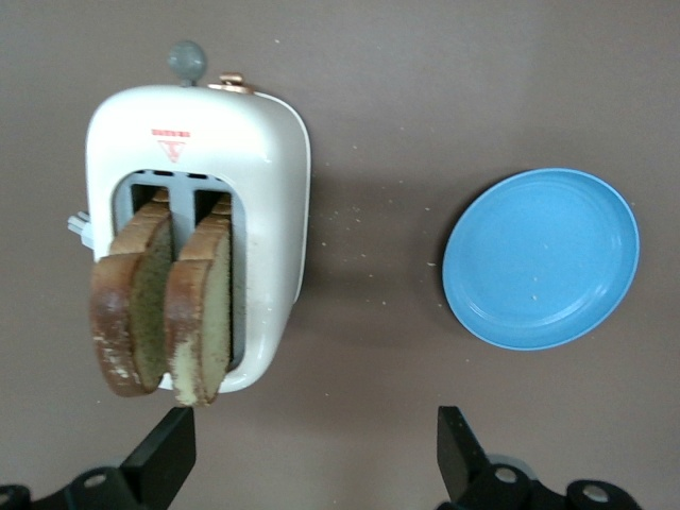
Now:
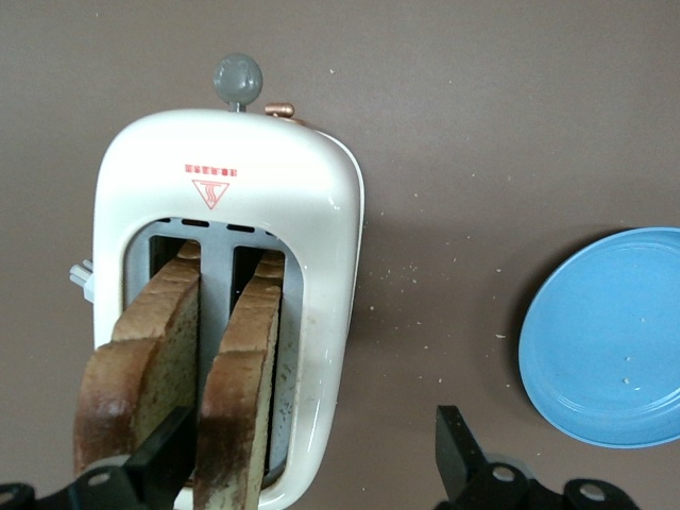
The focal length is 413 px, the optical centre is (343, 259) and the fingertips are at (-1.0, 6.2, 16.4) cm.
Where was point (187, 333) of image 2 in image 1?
[163, 254]
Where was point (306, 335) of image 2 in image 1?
[251, 254]
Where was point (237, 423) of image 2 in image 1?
[189, 301]
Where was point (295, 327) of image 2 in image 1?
[243, 249]
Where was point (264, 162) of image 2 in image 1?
[209, 125]
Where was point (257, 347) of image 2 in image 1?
[205, 257]
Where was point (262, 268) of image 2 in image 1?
[218, 207]
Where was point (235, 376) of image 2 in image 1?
[188, 273]
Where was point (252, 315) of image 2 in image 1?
[203, 237]
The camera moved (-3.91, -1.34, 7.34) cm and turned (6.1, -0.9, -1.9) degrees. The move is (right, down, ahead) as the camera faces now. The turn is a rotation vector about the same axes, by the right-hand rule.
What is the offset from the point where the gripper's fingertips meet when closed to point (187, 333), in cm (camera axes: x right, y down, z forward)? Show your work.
Match in image 1: (163, 254)
Lens distortion: small
With the camera's turn undone = (163, 254) rotated by (-6.1, 0.9, 1.9) degrees = (170, 292)
Shift in y = 292 - 333 = -41 px
Pixels from centre = 292 - 259 = 33 px
Depth = (focal length * move down - pixels from centre * move ahead) / shift = (413 * (-1.34) - 33 * 7.34) / (-41) = (-553.42 - 242.22) / (-41) = -795.64 / (-41) = 19.4 cm
Right of the camera = (x - centre x) * depth / focal length = (187 - 343) * 19.4 / 413 = -7.3 cm
Down from the camera = (y - centre y) * depth / focal length = (333 - 259) * 19.4 / 413 = 3.5 cm
From the fingertips = (right, down, depth) - fingertips = (-7.3, 3.5, 19.4) - (-1.0, 6.2, 16.4) = (-6.3, -2.7, 3.0) cm
Between the fingers? no
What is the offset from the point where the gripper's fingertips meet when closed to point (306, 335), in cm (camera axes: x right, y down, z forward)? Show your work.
Match in image 1: (251, 254)
Lens distortion: small
With the camera's turn undone = (251, 254) rotated by (-6.1, 0.9, 1.9) degrees = (257, 295)
Shift in x = 257 - 306 = -49 px
Pixels from centre = 257 - 343 = -86 px
Depth = (focal length * move right - pixels from centre * move ahead) / shift = (413 * (-3.91) - (-86) * 7.34) / (-49) = (-1614.83 - (-631.24)) / (-49) = -983.59 / (-49) = 20.1 cm
Right of the camera = (x - centre x) * depth / focal length = (306 - 343) * 20.1 / 413 = -1.8 cm
Down from the camera = (y - centre y) * depth / focal length = (335 - 259) * 20.1 / 413 = 3.7 cm
From the fingertips = (right, down, depth) - fingertips = (-1.8, 3.7, 20.1) - (-1.0, 6.2, 16.4) = (-0.8, -2.5, 3.7) cm
Between the fingers? no
